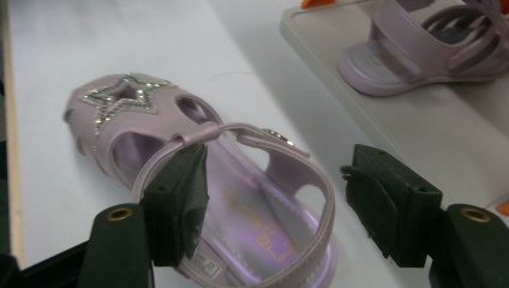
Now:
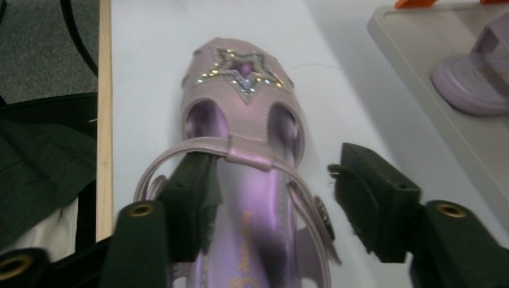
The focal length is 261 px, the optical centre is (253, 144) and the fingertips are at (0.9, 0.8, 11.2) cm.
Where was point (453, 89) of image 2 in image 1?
[355, 76]
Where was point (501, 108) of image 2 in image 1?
[399, 87]
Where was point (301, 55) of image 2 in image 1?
[216, 66]
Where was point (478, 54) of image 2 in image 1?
[374, 41]
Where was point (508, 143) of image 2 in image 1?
[411, 117]
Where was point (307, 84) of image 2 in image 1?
[224, 92]
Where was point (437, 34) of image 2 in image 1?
[342, 26]
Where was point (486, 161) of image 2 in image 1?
[393, 137]
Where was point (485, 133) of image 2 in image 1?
[391, 112]
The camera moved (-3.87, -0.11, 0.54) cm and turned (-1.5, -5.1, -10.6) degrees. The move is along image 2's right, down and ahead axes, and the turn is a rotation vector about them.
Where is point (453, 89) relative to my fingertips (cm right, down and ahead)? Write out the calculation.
In image 1: (355, 76)
Lens distortion: small
With the camera's turn undone = (355, 76) rotated by (1.5, 5.1, 10.6) degrees = (396, 89)
Parallax in x = 396 − 453 = -57 px
Pixels from centre = 396 − 253 = 143 px
Depth = (focal length × move right − pixels from centre × move ahead) ÷ parallax = (261 × (-3.87) − 143 × 0.54) ÷ (-57) = (-1010.07 − 77.22) ÷ (-57) = -1087.29 ÷ (-57) = 19.1 cm
Right of the camera ≈ 14.8 cm
Down from the camera ≈ -4.1 cm
From the fingertips = (right, down, depth) − fingertips = (14.8, -4.1, 19.1) − (0.9, 0.8, 11.2) = (13.9, -4.9, 7.9) cm
Is that point where the fingertips would close? no
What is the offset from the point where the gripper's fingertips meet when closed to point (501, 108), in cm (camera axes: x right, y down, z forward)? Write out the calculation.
In image 1: (399, 87)
Lens distortion: small
With the camera's turn undone = (399, 87) rotated by (1.5, 5.1, 10.6) degrees = (441, 108)
Parallax in x = 441 − 501 = -60 px
Pixels from centre = 441 − 253 = 188 px
Depth = (focal length × move right − pixels from centre × move ahead) ÷ parallax = (261 × (-3.87) − 188 × 0.54) ÷ (-60) = (-1010.07 − 101.52) ÷ (-60) = -1111.59 ÷ (-60) = 18.5 cm
Right of the camera = (x − centre x) × depth ÷ focal length = (501 − 253) × 18.5 ÷ 261 = 17.6 cm
Down from the camera = (y − centre y) × depth ÷ focal length = (108 − 144) × 18.5 ÷ 261 = -2.6 cm
From the fingertips = (right, down, depth) − fingertips = (17.6, -2.6, 18.5) − (0.9, 0.8, 11.2) = (16.7, -3.4, 7.3) cm
Is that point where the fingertips would close? no
